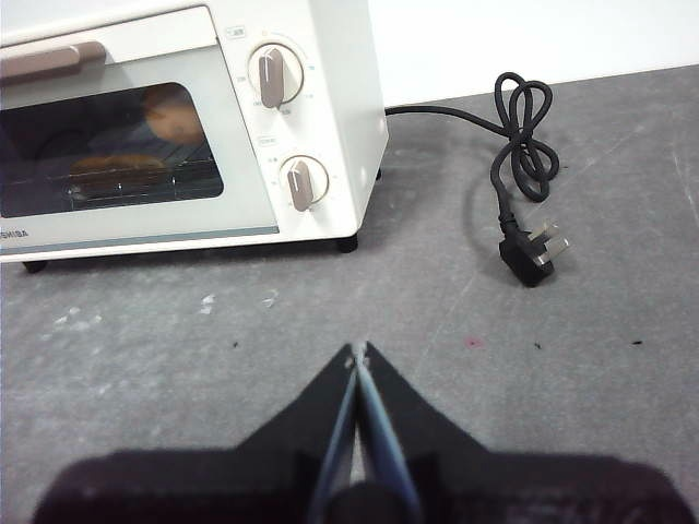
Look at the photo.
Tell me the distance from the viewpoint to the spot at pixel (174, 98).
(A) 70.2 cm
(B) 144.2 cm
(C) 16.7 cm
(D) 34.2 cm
(D) 34.2 cm
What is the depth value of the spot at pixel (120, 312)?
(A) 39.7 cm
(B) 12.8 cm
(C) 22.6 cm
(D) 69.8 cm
(A) 39.7 cm
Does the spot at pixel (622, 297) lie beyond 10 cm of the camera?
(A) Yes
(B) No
(A) Yes
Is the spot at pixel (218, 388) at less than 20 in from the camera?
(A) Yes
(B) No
(A) Yes
